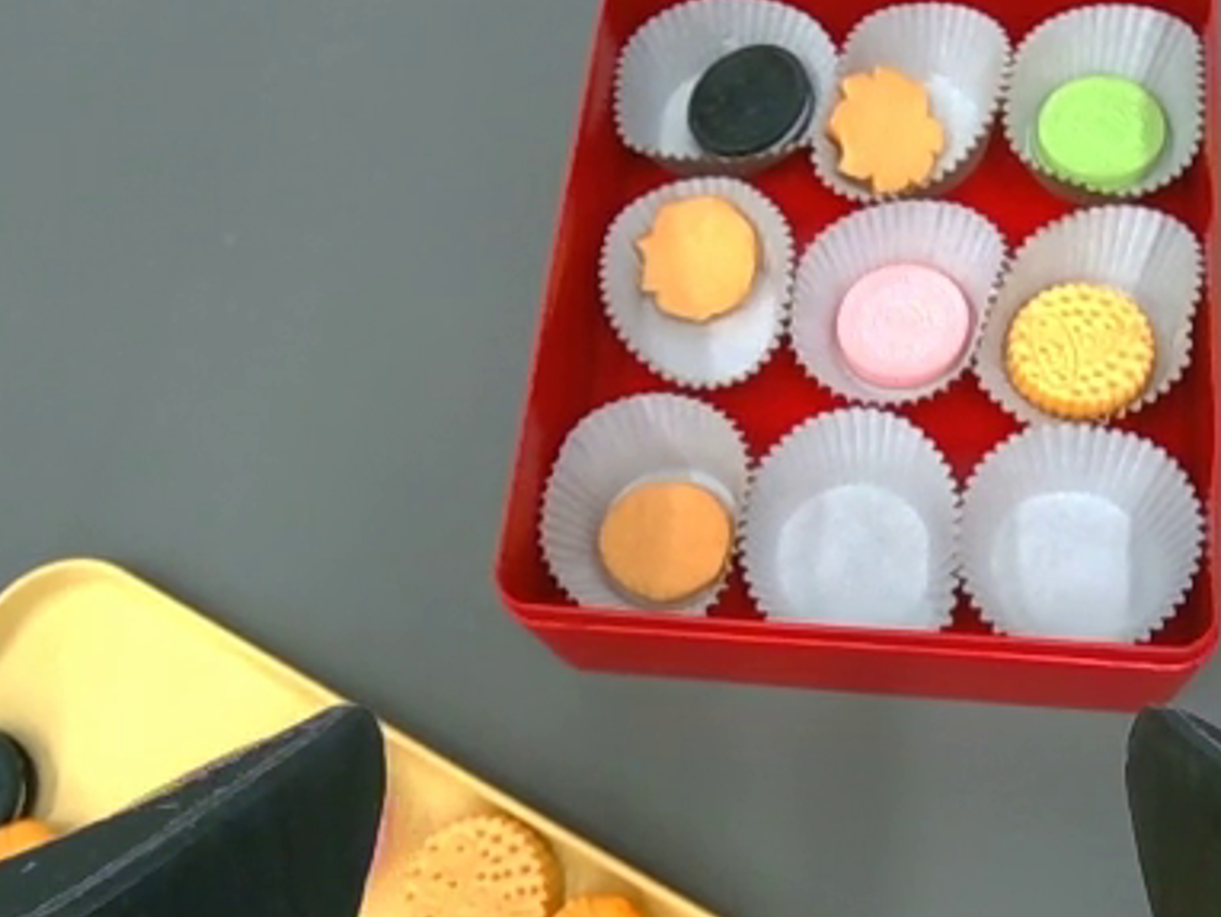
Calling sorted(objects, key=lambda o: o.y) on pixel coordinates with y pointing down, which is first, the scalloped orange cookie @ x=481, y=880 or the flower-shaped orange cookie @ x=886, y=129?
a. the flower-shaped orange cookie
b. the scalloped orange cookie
a.
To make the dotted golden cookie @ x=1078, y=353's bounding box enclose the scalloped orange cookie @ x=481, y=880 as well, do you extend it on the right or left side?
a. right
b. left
b.
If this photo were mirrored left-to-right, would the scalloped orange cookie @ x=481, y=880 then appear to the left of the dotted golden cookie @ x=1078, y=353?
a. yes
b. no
b.
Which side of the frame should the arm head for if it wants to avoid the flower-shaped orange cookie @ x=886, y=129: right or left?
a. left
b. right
a.
